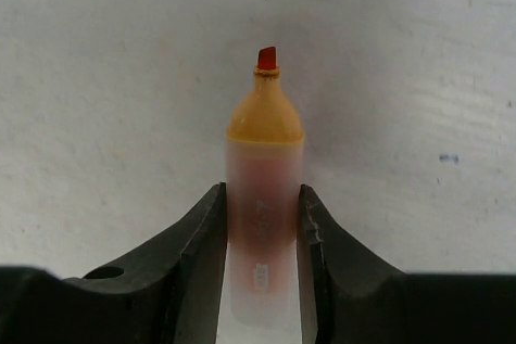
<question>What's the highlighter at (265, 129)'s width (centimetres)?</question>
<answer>2.3</answer>
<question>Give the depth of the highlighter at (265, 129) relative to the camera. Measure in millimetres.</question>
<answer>124</answer>
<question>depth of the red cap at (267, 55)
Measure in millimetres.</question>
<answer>126</answer>
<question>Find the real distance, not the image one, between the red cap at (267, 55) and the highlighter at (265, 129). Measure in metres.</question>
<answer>0.022</answer>
